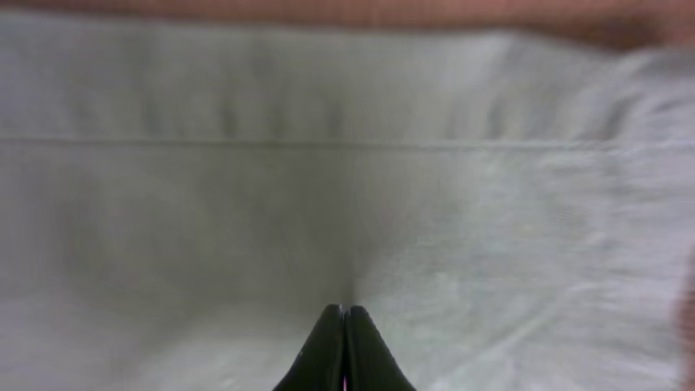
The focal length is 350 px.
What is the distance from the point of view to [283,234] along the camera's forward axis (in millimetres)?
103

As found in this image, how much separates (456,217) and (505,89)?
3.7 cm

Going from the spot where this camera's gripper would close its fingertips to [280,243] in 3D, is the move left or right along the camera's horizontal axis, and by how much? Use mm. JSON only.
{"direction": "left", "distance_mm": 18}

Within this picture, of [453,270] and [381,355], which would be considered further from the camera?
[453,270]

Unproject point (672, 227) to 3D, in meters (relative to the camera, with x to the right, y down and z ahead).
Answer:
(0.090, 0.009, 0.096)

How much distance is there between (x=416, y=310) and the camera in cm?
10.2

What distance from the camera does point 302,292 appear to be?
4.10 inches

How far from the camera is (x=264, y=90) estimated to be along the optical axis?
100mm

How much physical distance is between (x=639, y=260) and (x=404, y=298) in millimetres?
66

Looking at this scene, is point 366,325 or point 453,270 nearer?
point 366,325

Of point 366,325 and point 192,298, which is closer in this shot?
point 366,325

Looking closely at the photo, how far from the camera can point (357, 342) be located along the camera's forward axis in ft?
0.230

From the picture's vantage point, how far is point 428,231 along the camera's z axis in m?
0.100

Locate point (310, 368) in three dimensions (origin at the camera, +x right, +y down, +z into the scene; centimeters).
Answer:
(-0.6, 3.0, 6.0)

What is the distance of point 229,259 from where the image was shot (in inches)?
4.12

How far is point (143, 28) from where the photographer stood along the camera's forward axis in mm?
101

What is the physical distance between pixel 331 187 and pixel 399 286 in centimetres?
3.5

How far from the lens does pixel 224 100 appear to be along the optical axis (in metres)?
0.101

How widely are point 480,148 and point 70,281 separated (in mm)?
130

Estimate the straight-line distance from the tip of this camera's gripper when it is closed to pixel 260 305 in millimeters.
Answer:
27

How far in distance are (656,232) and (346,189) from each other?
3.39 inches

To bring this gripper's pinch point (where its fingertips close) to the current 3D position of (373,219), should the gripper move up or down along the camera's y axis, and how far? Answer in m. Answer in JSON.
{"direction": "up", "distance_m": 0.027}

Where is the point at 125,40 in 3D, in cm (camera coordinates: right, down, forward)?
(-6.4, -4.5, 10.1)

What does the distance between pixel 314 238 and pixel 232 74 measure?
5.2 centimetres

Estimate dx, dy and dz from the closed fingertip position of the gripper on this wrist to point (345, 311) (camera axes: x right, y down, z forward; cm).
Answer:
(0.1, 0.0, 0.9)
